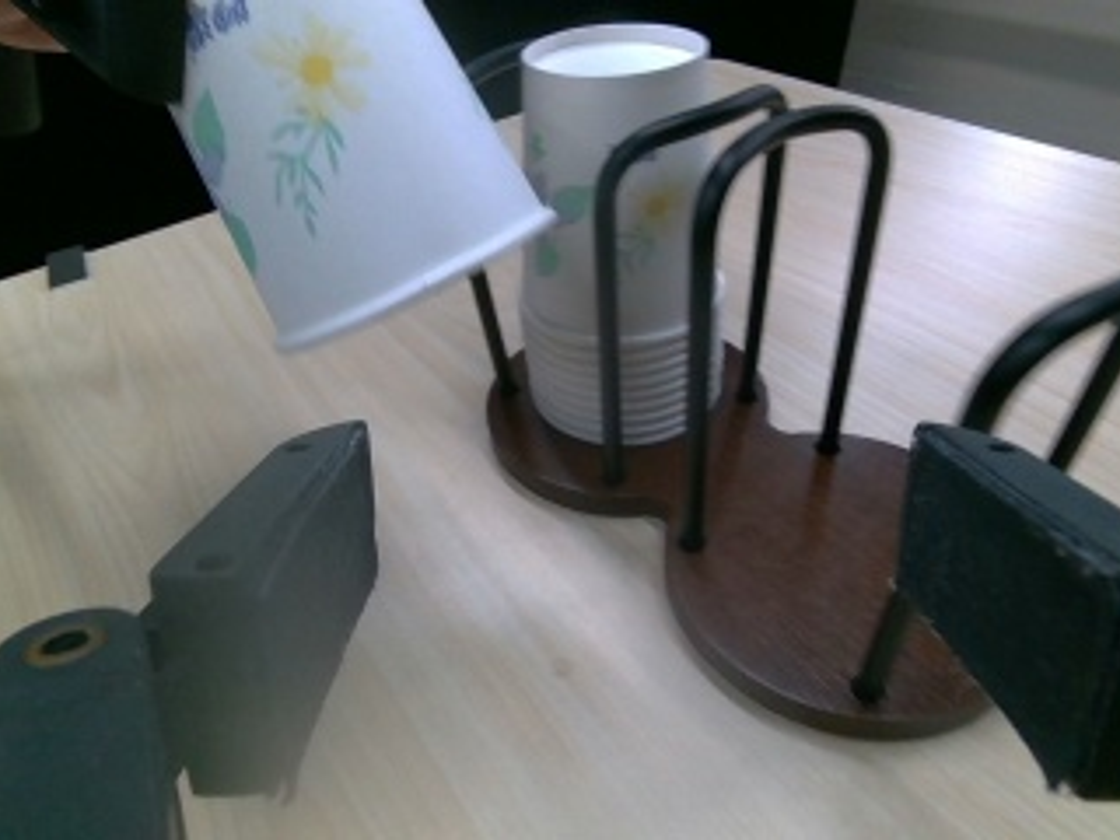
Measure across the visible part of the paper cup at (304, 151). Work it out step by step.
True span ≈ 5.5 cm
Edge pixels: (213, 193), (464, 78)
Span in pixels = √((464 − 213)² + (193 − 78)²) = 276 px
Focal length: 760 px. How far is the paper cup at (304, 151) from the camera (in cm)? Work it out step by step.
Depth = focal length × true span / span in pixels = 760 × 5.5 / 276 = 15.1 cm
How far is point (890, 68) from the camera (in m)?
1.864
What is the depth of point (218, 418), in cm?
32.2
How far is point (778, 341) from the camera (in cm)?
33.2
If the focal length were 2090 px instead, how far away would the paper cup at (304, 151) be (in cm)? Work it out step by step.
Depth = focal length × true span / span in pixels = 2090 × 5.5 / 276 = 41.6 cm
